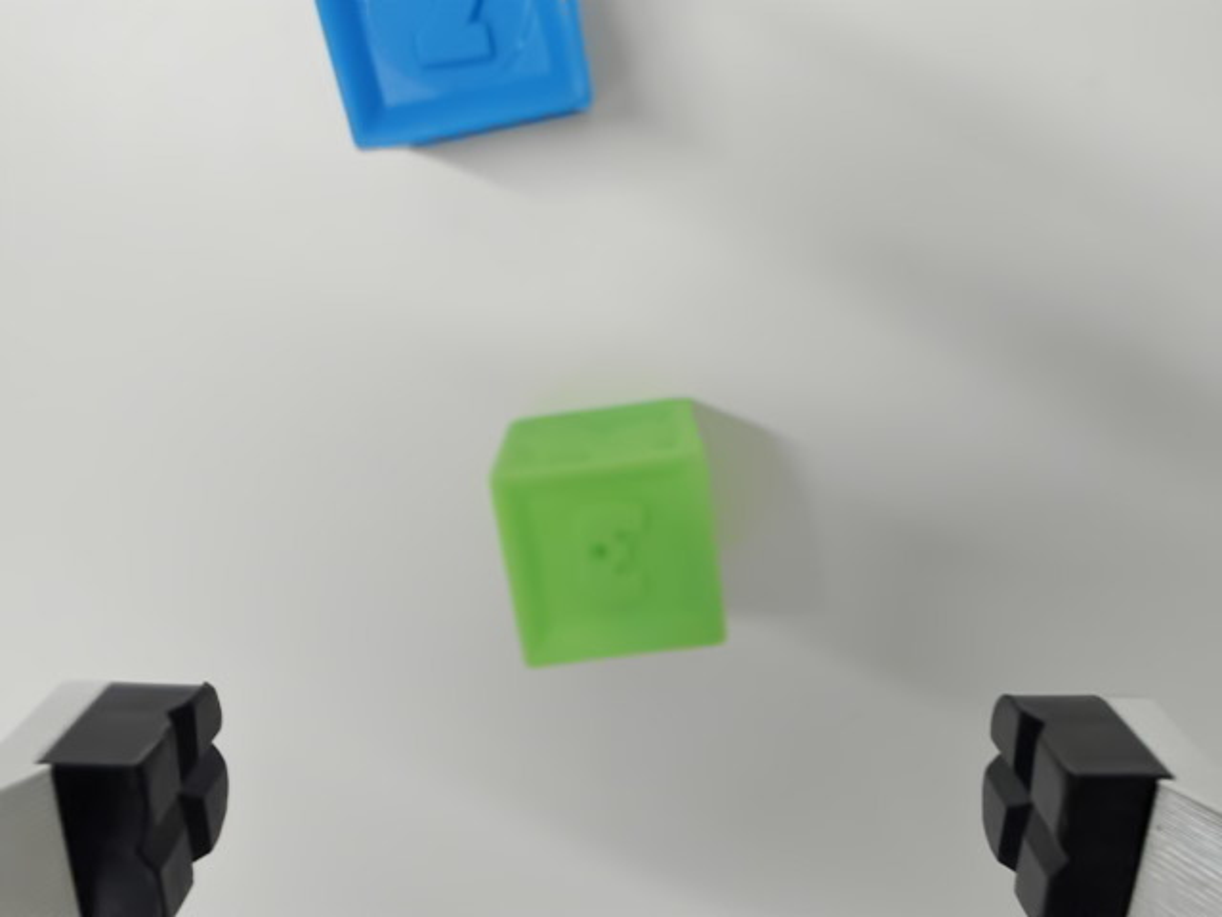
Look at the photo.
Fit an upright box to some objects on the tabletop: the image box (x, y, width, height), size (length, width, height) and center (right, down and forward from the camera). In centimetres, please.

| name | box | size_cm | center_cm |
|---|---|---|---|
| green cube block | [493, 399, 233, 266] | [5.5, 5.3, 5.3] | [0.0, 1.6, 26.7] |

